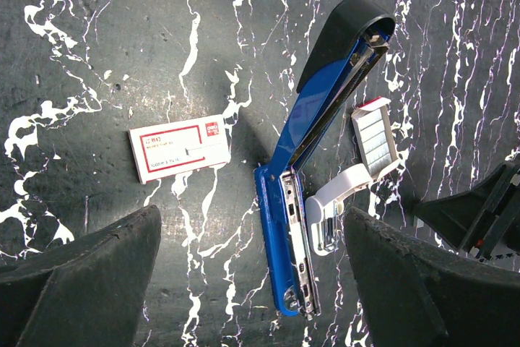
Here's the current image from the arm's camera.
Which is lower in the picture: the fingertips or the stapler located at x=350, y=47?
the fingertips
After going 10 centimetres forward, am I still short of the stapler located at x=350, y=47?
no
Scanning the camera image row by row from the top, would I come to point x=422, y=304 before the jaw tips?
no
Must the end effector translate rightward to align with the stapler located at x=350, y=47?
yes
